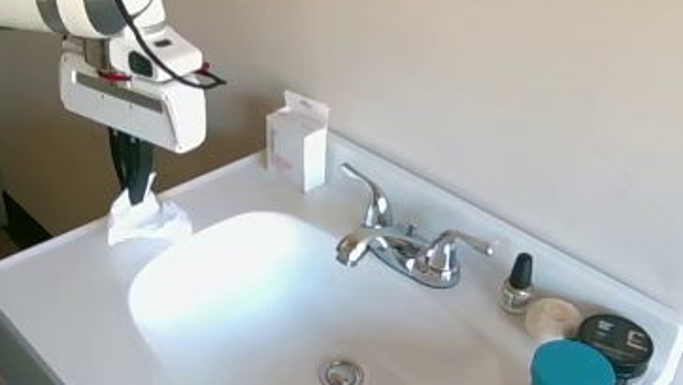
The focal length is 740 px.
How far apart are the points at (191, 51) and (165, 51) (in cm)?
3.0
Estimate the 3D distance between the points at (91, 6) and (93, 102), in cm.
20.9
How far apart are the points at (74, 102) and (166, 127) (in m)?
0.151
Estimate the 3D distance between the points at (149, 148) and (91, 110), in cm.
7.9
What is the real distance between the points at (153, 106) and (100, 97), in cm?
8.2
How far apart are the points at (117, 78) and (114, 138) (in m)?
0.092
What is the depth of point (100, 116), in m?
0.833
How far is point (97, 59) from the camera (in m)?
0.761
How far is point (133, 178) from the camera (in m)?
0.853
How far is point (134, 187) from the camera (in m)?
0.857
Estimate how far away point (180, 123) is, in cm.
75.8
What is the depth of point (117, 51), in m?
0.746
